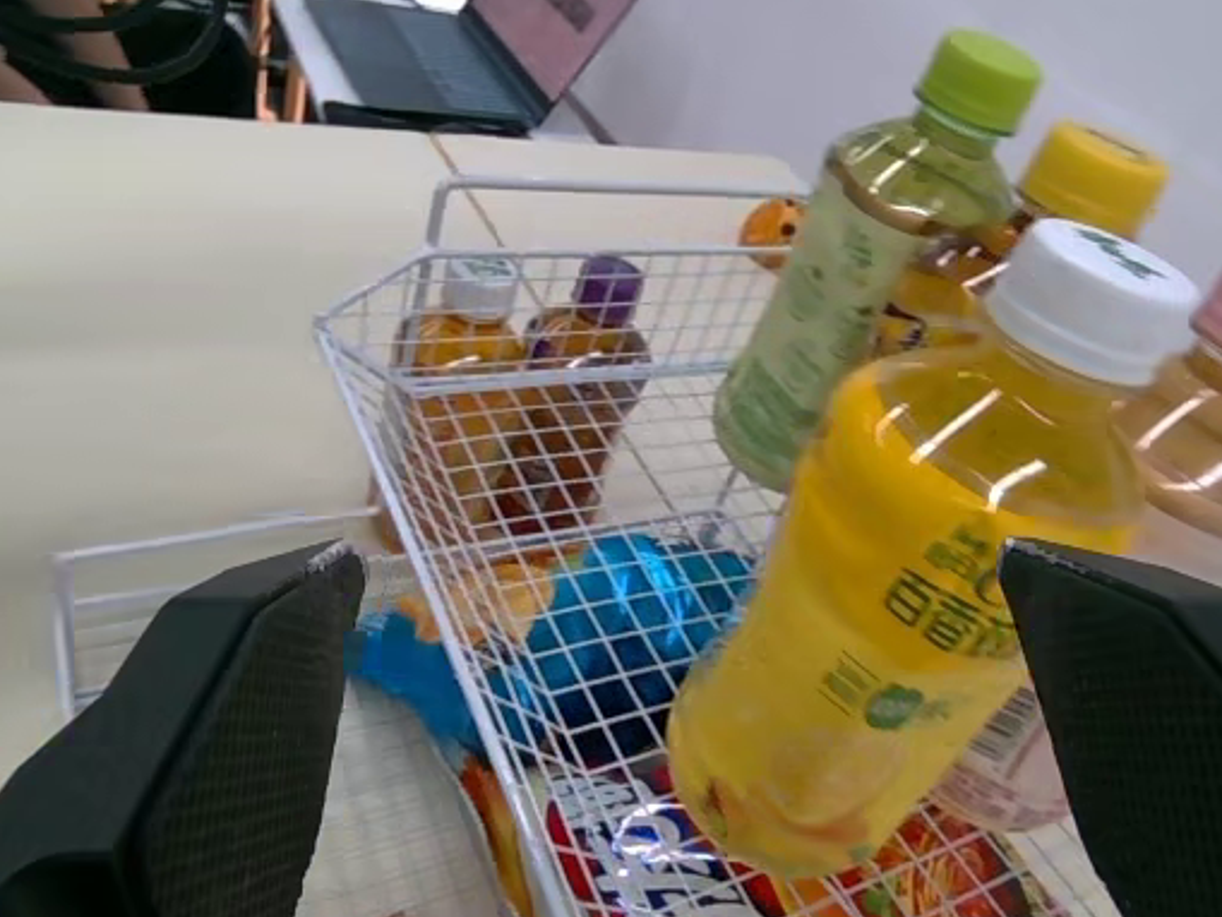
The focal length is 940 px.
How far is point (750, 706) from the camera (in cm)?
20.0
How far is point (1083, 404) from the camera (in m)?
0.157
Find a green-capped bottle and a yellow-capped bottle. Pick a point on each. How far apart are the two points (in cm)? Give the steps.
Green-capped bottle: at (913, 178), depth ≈ 26.2 cm
Yellow-capped bottle: at (870, 658), depth ≈ 17.4 cm
Offset across the image ≈ 12.3 cm
Depth offset = 26.2 - 17.4 = 8.8 cm
Straight-line distance = √(offset across the image² + depth offset²) = √(12.3² + 8.8²) = 15.1 cm
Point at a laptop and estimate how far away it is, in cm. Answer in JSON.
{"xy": [486, 68], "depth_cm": 121.3}
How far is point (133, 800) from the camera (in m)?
0.058
